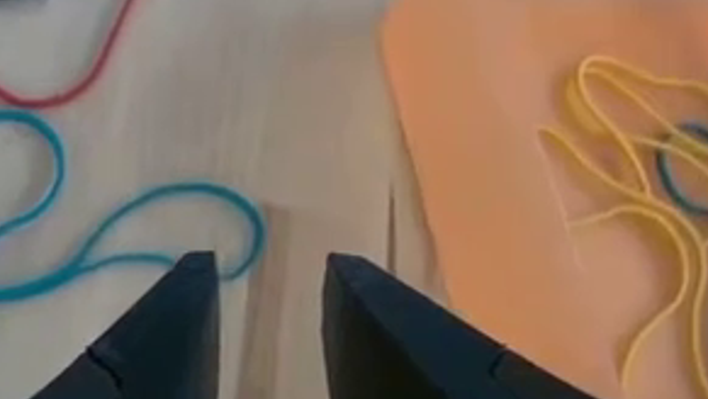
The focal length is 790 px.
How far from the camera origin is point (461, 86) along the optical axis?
0.25m

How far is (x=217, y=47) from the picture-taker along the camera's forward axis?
0.26 metres

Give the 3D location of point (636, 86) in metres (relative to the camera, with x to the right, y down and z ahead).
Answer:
(0.104, -0.043, 0.320)

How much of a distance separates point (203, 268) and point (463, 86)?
0.16m

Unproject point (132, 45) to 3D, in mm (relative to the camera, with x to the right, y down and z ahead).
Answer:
(-70, -49, 242)

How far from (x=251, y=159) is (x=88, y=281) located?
0.06 metres

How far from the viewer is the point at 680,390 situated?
28.2 centimetres

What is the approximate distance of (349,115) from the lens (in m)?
0.27

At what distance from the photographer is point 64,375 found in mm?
67

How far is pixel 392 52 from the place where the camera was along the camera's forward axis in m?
0.28

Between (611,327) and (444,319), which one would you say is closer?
(444,319)

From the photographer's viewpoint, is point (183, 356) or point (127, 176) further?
point (127, 176)

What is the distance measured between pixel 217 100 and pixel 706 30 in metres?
0.21

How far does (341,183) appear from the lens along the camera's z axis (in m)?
0.26

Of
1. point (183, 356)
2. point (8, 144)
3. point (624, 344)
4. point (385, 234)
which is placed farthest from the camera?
point (624, 344)

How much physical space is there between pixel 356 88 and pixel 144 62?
7.2 cm

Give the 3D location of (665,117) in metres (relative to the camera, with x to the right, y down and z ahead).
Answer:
(0.114, -0.031, 0.319)

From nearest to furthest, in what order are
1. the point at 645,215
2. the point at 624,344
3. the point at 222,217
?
the point at 222,217, the point at 624,344, the point at 645,215

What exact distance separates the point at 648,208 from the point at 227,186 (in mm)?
152

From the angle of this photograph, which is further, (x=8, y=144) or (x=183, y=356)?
(x=8, y=144)

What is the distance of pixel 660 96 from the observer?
32.2 centimetres

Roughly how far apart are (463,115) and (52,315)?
0.13m

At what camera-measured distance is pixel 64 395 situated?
6.3 cm
